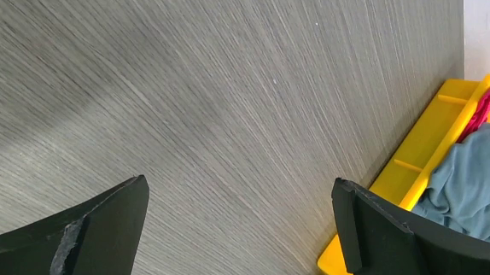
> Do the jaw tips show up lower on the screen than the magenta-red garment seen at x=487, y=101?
Yes
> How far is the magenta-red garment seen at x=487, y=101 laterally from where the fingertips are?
Right 31.8 cm
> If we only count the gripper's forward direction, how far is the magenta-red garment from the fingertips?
~24.3 cm
